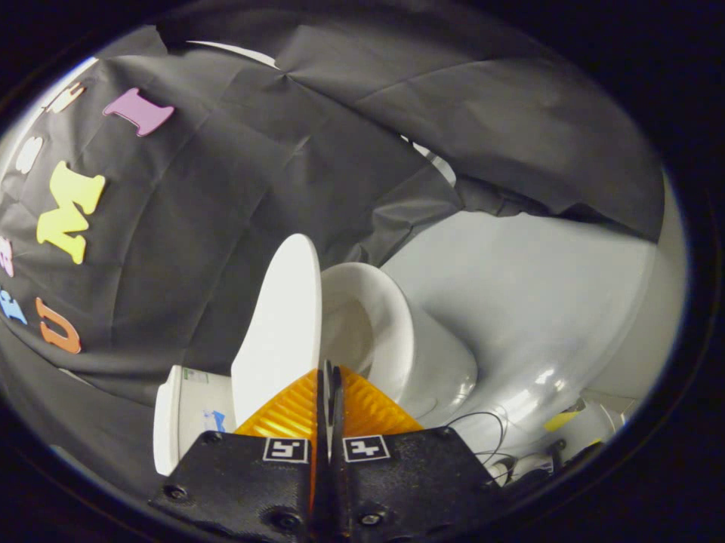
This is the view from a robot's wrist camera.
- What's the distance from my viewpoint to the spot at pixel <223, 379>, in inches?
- 19.8 inches
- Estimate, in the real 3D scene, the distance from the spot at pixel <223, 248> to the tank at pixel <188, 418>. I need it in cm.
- 70.4 centimetres
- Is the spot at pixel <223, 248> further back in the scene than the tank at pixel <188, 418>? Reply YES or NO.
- YES
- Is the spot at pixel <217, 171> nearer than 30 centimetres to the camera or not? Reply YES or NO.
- NO
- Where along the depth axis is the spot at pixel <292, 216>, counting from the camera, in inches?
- 35.6 inches
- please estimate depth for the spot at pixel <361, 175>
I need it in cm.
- 87.3 centimetres
